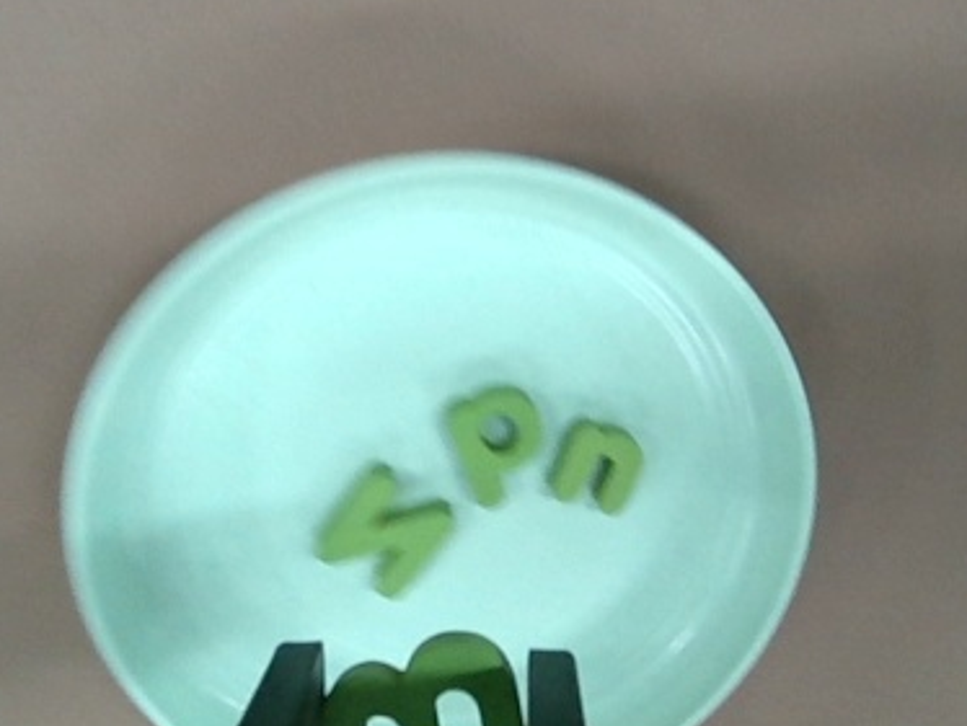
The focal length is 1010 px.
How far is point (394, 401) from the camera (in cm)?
27.6
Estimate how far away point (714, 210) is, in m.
0.274
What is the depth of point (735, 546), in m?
0.292
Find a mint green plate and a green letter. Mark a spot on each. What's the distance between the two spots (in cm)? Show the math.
Mint green plate: pixel (303, 344), depth ≈ 26.6 cm
Green letter: pixel (492, 427), depth ≈ 28.1 cm
Offset in the image plane ≈ 5.5 cm
Depth offset = 28.1 - 26.6 = 1.5 cm
Straight-line distance = √(offset in the image plane² + depth offset²) = √(5.5² + 1.5²) = 5.7 cm
